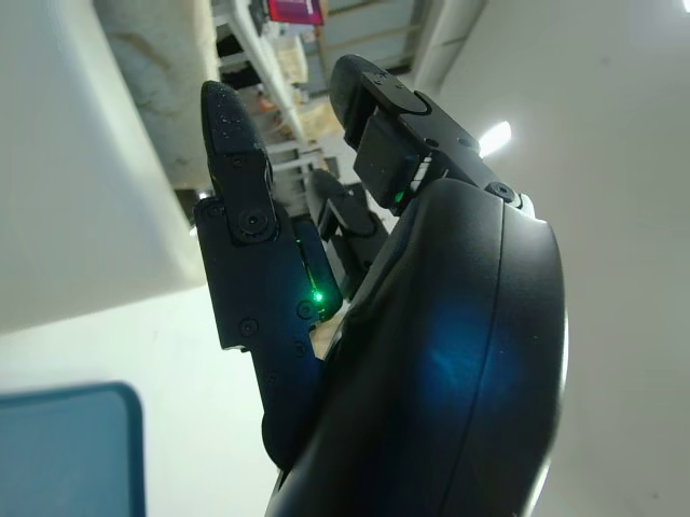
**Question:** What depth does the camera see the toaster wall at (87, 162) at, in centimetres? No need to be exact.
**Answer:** Close to 11 centimetres.

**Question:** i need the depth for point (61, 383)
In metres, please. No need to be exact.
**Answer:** Estimated at 0.23 metres.

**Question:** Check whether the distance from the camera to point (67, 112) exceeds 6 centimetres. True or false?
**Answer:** true

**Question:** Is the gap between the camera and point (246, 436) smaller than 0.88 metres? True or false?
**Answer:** true

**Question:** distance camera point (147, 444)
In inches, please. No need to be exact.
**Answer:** It's 12 inches away.

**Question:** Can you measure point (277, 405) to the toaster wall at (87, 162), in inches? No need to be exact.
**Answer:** 4 inches or so.

